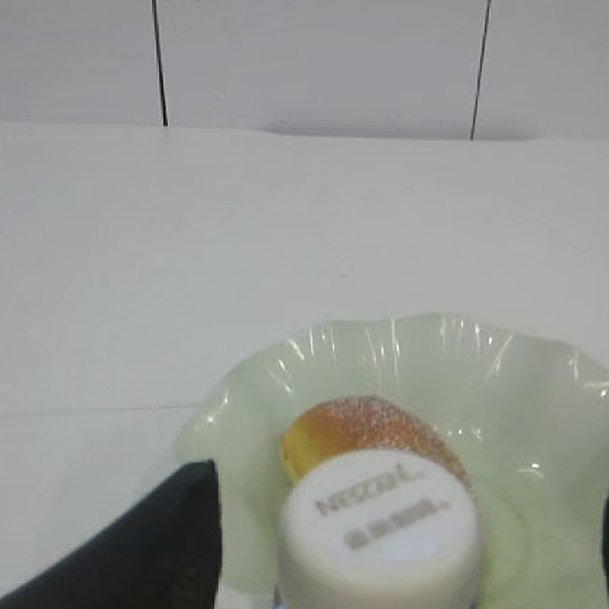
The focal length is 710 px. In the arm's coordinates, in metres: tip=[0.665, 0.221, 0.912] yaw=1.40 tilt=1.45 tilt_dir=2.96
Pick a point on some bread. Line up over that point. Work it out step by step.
Bread: pixel (363, 436)
Where the gripper would land: (414, 511)
Offset right in the picture ≈ -0.008 m
Offset up in the picture ≈ 0.142 m
Picture right, in the arm's axes = (cos(yaw), sin(yaw)) = (cos(1.40), sin(1.40)) = (0.170, 0.985)
Picture up, in the arm's axes = (-sin(yaw), cos(yaw)) = (-0.985, 0.170)
Move = offset right × picture right + offset up × picture up = -0.008 × (0.170, 0.985) + 0.142 × (-0.985, 0.170) = (-0.141, 0.016) m
New position = tip + move = (0.665, 0.221) + (-0.141, 0.016) = (0.524, 0.237) m
Distance to move = √((-0.141)² + 0.016²) = 0.142 m
Already lined up (within 0.02 m)? 0.142 ≥ 0.02, so no
